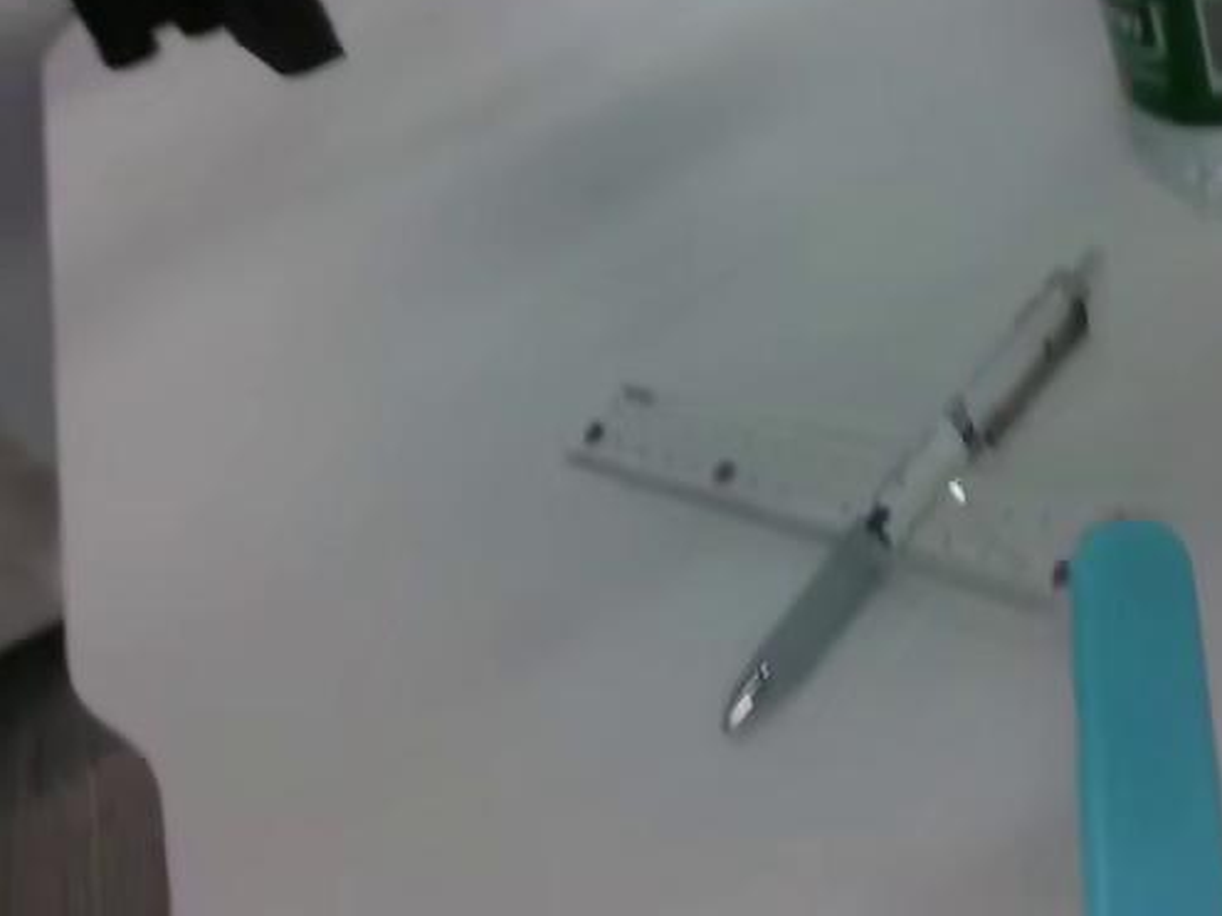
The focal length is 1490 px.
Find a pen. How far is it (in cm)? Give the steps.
Location: (1050, 329)
Endpoints: (724, 726), (1097, 269)
Size in the image = √((1097 - 724)² + (726 - 269)²) = 590 px
True size ≈ 14.7 cm
Depth = focal length · true size / size in the image = 1490 · 14.7 / 590 = 37.1 cm
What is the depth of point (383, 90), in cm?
55.6
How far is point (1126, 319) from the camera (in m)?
0.367
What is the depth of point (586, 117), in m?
0.502
